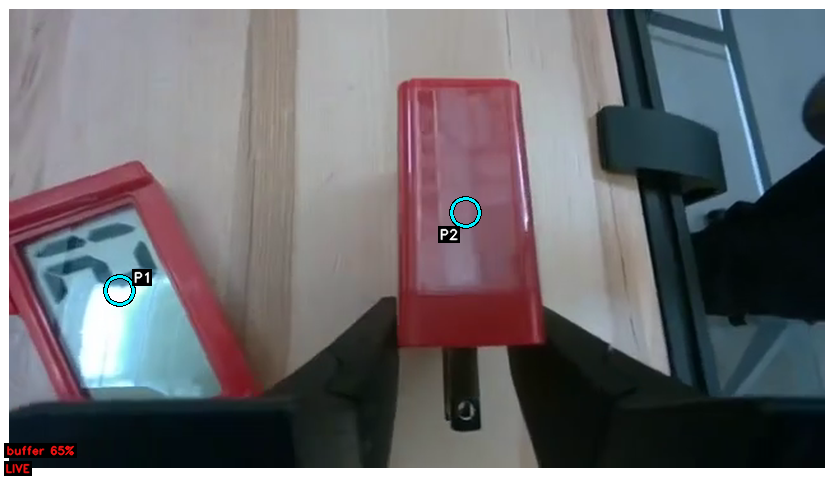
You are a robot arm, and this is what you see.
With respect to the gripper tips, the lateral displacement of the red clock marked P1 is 0.08 meters to the left.
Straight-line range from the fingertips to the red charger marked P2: 0.04 meters.
